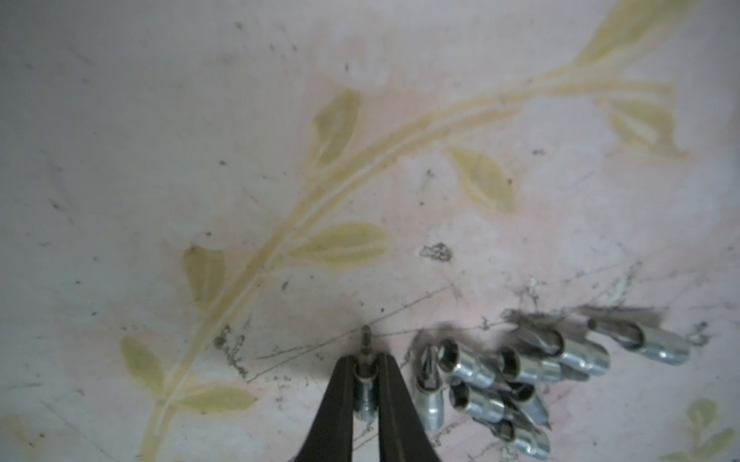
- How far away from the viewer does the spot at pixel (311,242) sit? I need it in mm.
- The camera is 77 mm from the spot at pixel (311,242).
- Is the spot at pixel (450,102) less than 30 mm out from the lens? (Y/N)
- N
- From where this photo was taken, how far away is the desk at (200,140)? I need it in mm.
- It's roughly 65 mm from the lens.
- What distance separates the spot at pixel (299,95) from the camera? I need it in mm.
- Looks like 62 mm.
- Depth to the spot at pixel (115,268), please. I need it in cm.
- About 8 cm.
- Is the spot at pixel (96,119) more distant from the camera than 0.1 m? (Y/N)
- N
